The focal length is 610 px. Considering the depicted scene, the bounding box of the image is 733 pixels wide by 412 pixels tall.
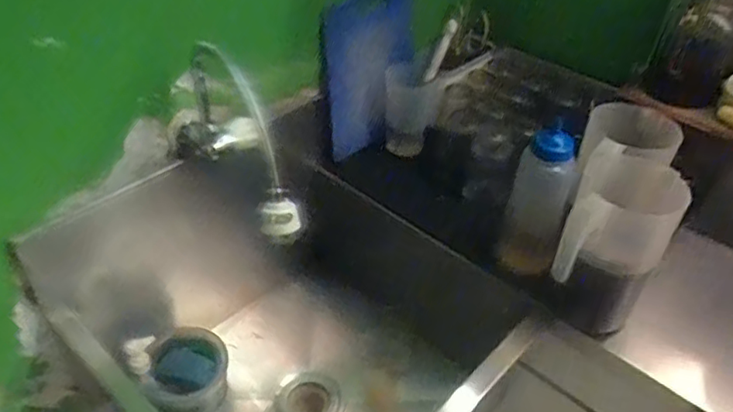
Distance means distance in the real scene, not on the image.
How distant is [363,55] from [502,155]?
29.3cm

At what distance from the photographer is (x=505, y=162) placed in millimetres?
1029

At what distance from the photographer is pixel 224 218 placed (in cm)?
122.1

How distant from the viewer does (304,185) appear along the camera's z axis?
1.22 m

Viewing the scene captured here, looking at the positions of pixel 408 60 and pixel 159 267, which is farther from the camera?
pixel 159 267

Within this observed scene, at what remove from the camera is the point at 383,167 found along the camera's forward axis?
131.7 cm

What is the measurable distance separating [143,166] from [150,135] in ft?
0.16

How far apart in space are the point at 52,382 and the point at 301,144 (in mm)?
585

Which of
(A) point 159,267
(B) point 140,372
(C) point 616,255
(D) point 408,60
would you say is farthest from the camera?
(A) point 159,267

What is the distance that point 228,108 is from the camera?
868 mm

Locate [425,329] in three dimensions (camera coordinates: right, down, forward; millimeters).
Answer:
(105, 221, 1084)

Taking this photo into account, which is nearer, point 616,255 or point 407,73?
point 616,255

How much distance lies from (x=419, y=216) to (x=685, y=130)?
0.56 metres

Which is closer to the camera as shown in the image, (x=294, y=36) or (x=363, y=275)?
(x=294, y=36)

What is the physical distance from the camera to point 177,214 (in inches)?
47.76

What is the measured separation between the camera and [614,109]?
91.1 centimetres

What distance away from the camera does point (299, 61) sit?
3.633ft

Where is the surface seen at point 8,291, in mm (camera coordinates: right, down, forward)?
(-493, 118, 835)

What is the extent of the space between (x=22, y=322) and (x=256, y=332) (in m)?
0.43

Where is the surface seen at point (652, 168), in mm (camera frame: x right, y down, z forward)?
(407, -54, 864)

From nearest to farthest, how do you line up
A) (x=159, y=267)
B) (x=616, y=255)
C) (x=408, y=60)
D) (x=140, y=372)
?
1. (x=616, y=255)
2. (x=140, y=372)
3. (x=408, y=60)
4. (x=159, y=267)

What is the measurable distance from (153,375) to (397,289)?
1.536ft

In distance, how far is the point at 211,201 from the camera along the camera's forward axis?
120.0 centimetres
